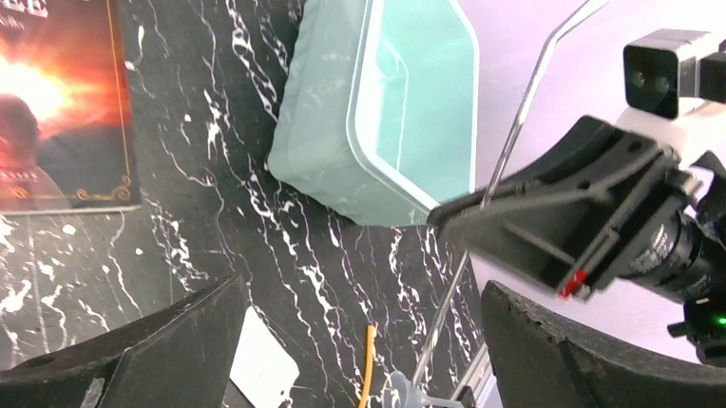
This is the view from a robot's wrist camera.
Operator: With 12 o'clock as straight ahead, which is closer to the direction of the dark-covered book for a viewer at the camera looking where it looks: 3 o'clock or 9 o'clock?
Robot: 9 o'clock
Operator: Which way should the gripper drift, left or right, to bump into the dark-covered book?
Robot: left
